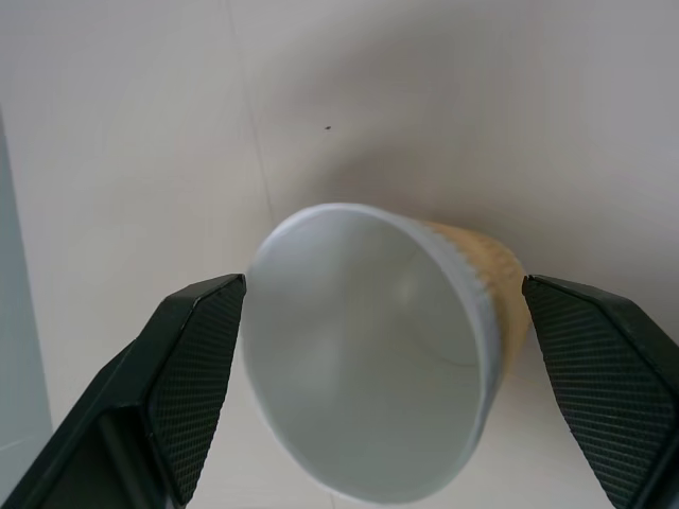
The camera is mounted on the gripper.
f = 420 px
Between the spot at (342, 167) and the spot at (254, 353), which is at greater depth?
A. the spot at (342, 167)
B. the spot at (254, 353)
A
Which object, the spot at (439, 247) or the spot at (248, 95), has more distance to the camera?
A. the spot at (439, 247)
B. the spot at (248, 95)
B
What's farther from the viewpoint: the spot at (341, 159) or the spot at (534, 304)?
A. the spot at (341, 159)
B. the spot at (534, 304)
A
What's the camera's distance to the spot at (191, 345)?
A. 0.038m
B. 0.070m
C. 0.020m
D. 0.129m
B
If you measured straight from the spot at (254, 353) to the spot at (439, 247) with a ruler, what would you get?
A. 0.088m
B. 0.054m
B
